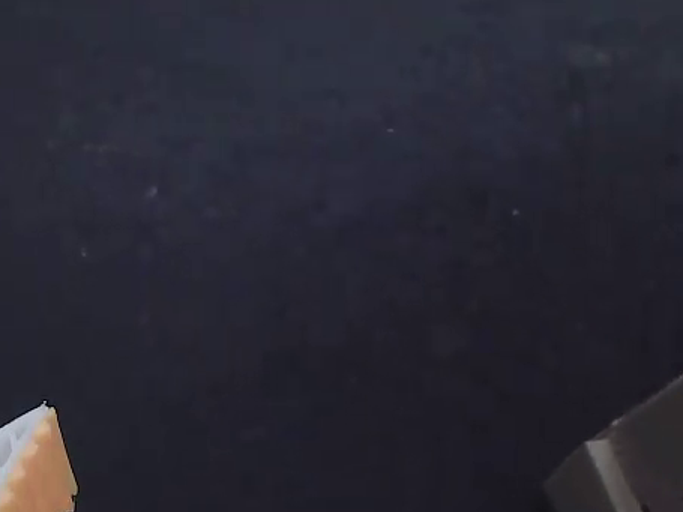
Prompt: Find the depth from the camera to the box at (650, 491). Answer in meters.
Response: 0.178 m

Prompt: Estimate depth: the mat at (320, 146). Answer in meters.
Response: 0.324 m

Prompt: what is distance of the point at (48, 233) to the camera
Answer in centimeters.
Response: 32.1 cm

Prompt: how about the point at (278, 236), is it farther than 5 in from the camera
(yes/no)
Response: Yes

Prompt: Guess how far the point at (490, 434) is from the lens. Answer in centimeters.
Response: 27.7 cm

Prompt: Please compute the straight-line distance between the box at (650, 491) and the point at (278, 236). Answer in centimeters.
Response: 17.6 cm

